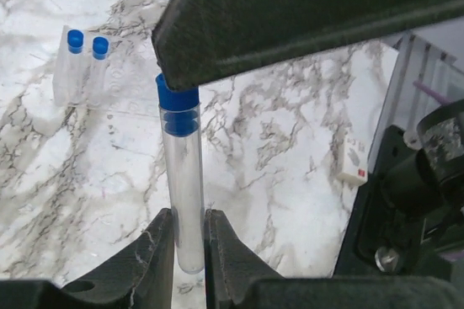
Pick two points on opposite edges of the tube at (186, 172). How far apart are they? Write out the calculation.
Actual span ~ 1.2 cm
Edge pixels: (166, 175), (202, 171)
Apparent span = sqrt((202 - 166)**2 + (175 - 171)**2) = 36 px
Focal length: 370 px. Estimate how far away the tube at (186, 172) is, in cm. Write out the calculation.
Distance = focal length * actual span / apparent span = 370 * 1.2 / 36 = 12.3 cm
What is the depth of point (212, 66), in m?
0.082
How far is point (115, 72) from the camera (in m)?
0.397
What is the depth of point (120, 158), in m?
0.353
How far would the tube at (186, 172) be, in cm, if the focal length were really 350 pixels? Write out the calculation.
Distance = focal length * actual span / apparent span = 350 * 1.2 / 36 = 11.7 cm
